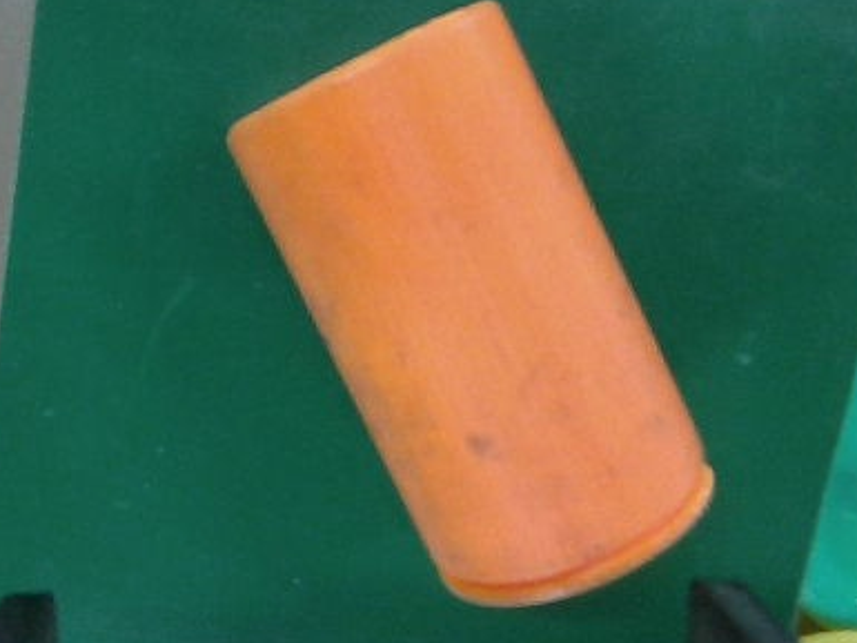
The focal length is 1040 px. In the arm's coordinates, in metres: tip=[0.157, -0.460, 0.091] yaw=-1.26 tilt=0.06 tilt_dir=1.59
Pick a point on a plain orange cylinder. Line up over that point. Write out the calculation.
Plain orange cylinder: pixel (415, 183)
Spot straight below the gripper: (363, 543)
Error right in the image ~ 0.008 m
Error up in the image ~ 0.066 m
Image right, in the arm's axes = (cos(yaw), sin(yaw)) = (cos(-1.26), sin(-1.26)) = (0.306, -0.952)
Image up, in the arm's axes = (-sin(yaw), cos(yaw)) = (0.952, 0.306)
Move = error right * image right + error up * image up = 0.008 * (0.306, -0.952) + 0.066 * (0.952, 0.306) = (0.065, 0.013) m
Goal = tip + move = (0.157, -0.460) + (0.065, 0.013) = (0.222, -0.447) m
Distance to move = sqrt(0.065**2 + 0.013**2) = 0.066 m
Lined up before the move (within 0.02 m)? 0.066 >= 0.02, so no
